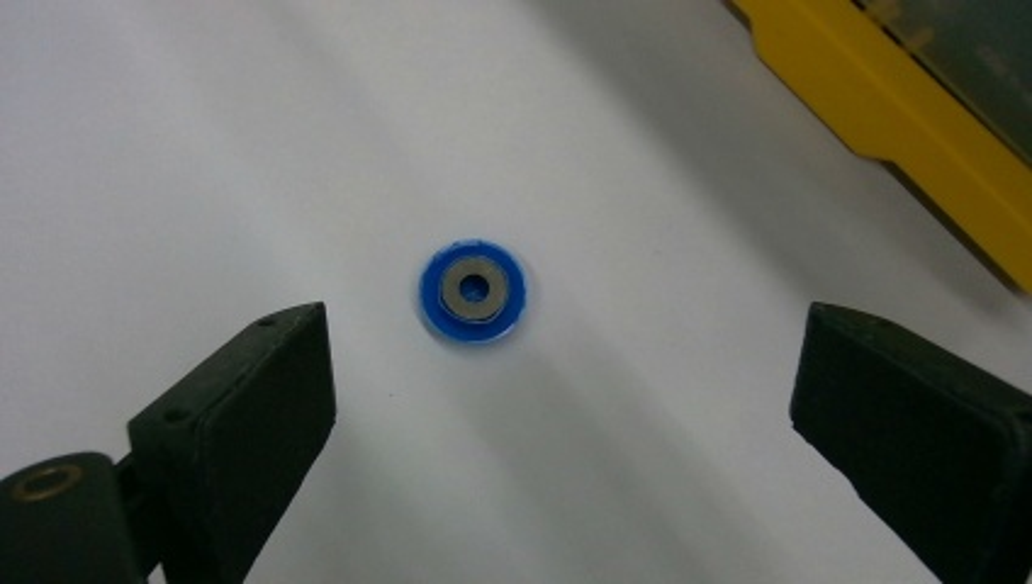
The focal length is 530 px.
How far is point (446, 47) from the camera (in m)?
0.174
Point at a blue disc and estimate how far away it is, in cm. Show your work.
Pixel: (470, 283)
Edges: (419, 290), (524, 290)
Span in the image = 524 − 419 = 105 px
True span ≈ 2.9 cm
Distance from the camera = focal length × true span ÷ span in the image = 530 × 2.9 ÷ 105 = 14.6 cm
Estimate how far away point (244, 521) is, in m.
0.068
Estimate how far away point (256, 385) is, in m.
0.071
